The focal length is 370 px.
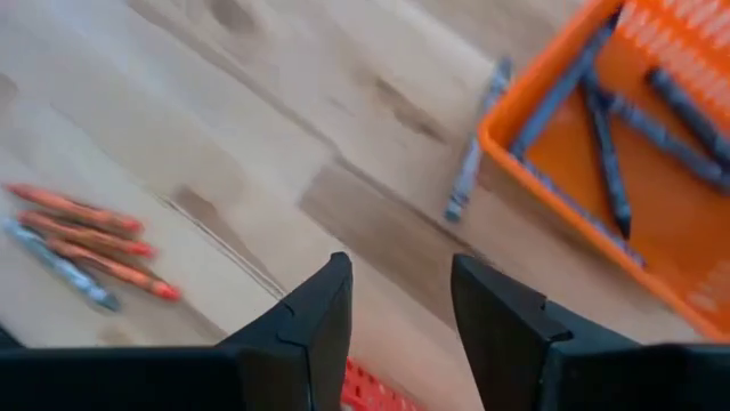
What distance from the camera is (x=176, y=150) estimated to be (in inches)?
8.82

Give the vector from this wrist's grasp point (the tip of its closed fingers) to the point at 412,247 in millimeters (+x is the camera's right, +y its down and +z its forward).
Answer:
(12, 5, 102)

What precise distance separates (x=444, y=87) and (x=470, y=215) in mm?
73

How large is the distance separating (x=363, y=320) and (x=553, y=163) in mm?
137

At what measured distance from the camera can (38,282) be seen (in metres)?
0.236

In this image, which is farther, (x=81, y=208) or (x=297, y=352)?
(x=81, y=208)

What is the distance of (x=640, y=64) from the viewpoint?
0.190 m

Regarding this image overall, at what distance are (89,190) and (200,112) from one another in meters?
0.088

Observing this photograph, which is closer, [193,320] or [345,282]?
[345,282]

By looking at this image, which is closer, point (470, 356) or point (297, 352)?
point (297, 352)

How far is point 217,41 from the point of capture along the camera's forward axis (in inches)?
8.64

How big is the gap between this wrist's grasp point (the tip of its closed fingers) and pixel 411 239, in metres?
0.102

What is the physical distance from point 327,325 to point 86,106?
9.80 inches

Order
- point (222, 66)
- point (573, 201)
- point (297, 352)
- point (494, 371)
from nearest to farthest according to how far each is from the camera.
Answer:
point (297, 352)
point (494, 371)
point (573, 201)
point (222, 66)

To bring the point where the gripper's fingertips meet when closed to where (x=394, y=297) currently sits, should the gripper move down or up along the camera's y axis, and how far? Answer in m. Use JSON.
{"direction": "down", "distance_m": 0.034}

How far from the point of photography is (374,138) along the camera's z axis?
0.694 ft

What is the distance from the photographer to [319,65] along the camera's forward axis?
21.4 centimetres

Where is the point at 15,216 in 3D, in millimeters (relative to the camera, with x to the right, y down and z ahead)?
(-229, 7, 235)

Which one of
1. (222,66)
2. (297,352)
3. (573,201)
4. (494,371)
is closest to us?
(297,352)

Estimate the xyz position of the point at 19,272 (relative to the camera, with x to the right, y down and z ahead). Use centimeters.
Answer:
(-22.8, 4.3, 23.8)

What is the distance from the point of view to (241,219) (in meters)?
0.221

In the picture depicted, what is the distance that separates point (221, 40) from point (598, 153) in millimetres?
222

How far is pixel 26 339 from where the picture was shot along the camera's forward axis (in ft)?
0.782

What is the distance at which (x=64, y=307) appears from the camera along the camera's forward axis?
0.235m

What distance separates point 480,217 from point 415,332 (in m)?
0.075

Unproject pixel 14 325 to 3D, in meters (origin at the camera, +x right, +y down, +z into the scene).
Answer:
(-0.233, 0.078, 0.239)

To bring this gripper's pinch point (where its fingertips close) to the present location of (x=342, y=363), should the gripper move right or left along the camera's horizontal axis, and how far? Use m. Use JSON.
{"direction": "left", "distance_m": 0.018}
